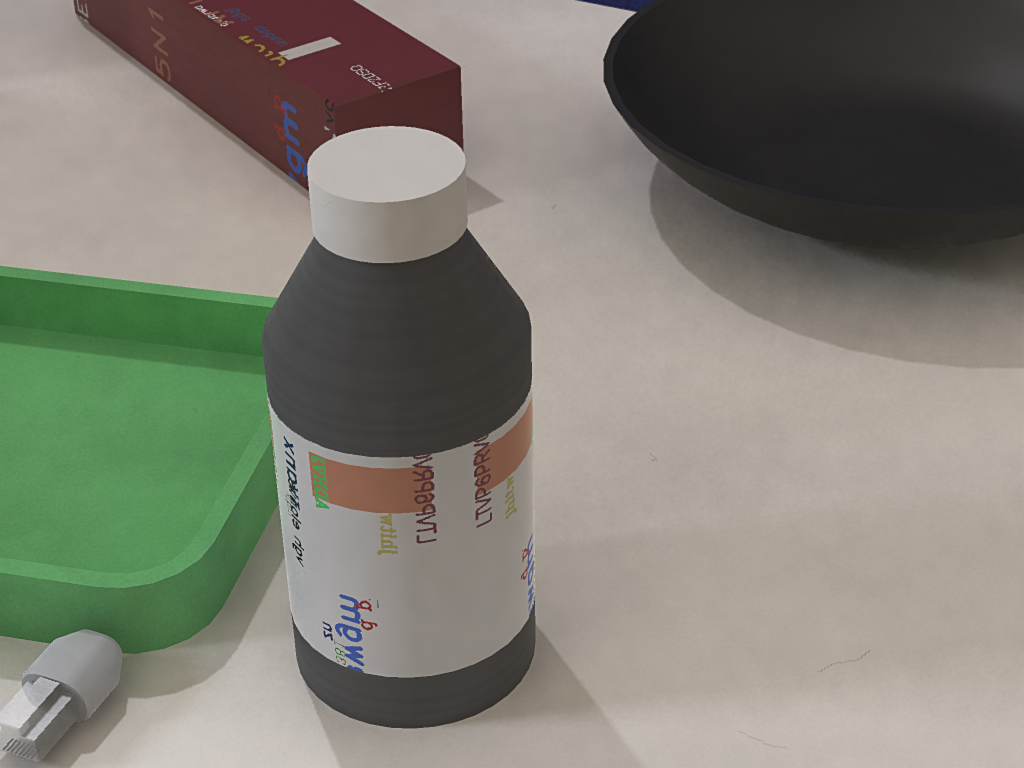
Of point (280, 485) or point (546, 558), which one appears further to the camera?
point (546, 558)

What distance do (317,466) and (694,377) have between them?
6.54 inches

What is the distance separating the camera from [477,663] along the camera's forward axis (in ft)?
1.345

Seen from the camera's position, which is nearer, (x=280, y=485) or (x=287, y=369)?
(x=287, y=369)

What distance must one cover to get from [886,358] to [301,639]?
7.57 inches

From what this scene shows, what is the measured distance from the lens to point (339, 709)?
16.48 inches

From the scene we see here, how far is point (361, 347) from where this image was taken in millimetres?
366

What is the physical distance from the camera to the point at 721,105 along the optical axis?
63.1 centimetres

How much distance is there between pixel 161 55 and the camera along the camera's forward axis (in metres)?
0.665

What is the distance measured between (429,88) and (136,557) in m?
0.196

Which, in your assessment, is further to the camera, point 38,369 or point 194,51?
point 194,51

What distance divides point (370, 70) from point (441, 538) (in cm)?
24.1

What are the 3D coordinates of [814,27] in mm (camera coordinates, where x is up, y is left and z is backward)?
(121, -102, -656)

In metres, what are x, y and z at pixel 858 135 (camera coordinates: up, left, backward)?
(0.080, -0.111, -0.623)

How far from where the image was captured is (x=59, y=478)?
484 mm

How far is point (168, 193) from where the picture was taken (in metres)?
0.608

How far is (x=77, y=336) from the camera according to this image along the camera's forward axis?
537 millimetres

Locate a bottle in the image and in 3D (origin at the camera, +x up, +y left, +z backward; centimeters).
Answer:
(403,440), at (-1.1, 2.1, -37.1)

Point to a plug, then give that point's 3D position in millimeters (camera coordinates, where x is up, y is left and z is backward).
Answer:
(59, 692), at (-66, 96, -412)
